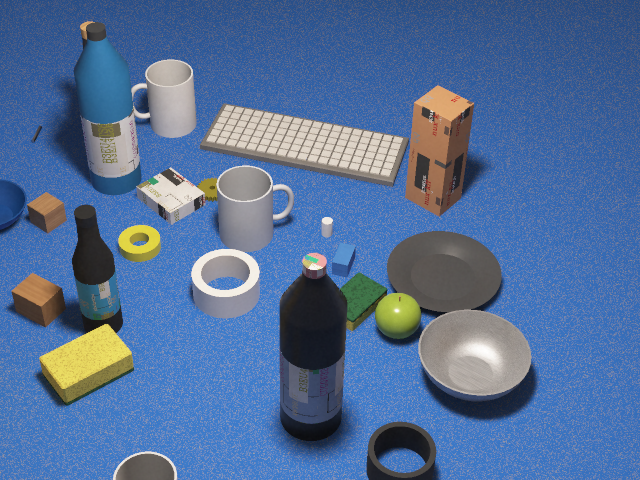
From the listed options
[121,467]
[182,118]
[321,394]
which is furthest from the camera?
[182,118]

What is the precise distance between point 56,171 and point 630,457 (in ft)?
3.535

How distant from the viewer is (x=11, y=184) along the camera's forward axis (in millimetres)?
1911

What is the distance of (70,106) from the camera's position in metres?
2.128

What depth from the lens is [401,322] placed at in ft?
5.506

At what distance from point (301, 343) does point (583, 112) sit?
37.63 inches

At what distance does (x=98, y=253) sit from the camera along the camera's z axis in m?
1.608

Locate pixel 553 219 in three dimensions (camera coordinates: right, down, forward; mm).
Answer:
(399, -35, 1925)

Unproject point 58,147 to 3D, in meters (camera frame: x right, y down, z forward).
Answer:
(-0.473, -0.167, 2.039)

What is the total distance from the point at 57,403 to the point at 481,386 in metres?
0.615

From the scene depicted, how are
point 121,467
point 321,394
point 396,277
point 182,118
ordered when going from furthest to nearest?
point 182,118, point 396,277, point 321,394, point 121,467

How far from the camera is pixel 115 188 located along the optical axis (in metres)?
1.937

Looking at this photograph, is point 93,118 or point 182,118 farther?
point 182,118

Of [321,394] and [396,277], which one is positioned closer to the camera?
[321,394]

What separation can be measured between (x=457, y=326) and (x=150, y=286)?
1.602 ft

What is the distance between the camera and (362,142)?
2040 millimetres

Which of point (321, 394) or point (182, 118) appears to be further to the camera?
point (182, 118)

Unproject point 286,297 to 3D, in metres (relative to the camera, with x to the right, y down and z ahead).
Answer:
(-0.043, 0.073, 1.437)

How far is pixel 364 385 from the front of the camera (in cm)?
165.5

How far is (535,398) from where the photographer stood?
164.3 centimetres

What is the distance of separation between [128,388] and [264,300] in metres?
0.262

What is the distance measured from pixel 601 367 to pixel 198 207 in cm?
71.5

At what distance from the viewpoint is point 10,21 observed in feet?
7.653
